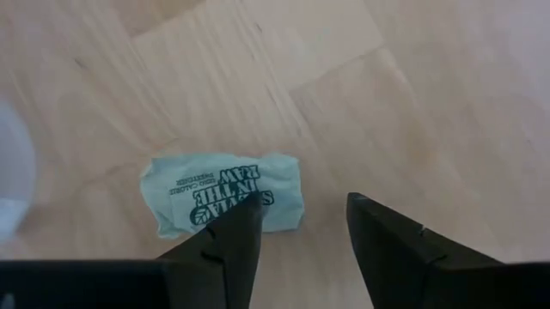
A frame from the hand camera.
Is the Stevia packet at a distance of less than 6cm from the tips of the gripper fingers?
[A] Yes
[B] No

A

